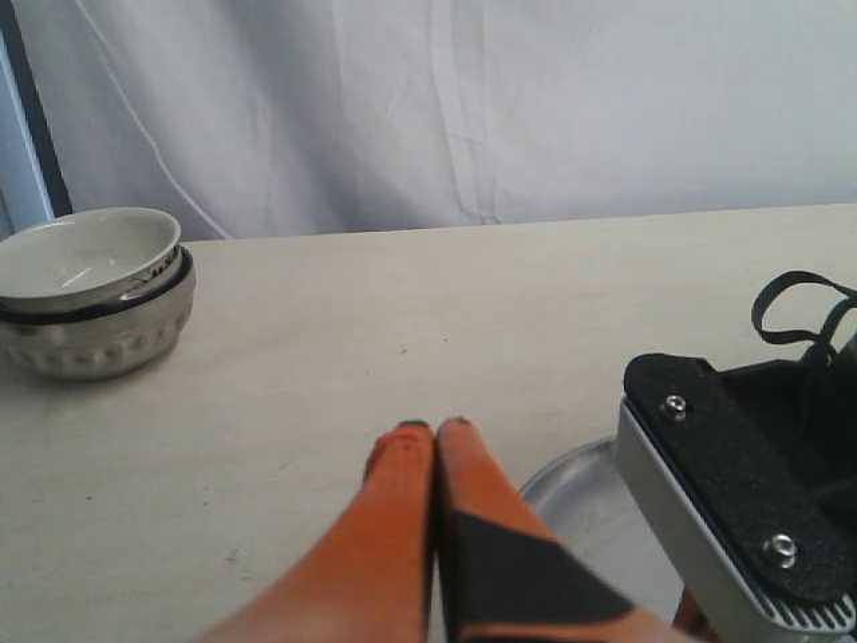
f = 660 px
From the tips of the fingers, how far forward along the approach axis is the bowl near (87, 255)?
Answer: I'd say 36.4 centimeters.
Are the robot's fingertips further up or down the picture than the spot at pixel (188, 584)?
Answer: The robot's fingertips are further up in the picture.
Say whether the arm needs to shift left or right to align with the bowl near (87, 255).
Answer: Left, I think.
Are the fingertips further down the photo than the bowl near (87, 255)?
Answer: Yes.
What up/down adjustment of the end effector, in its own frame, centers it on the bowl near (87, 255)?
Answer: You'd move 7.4 centimeters down.
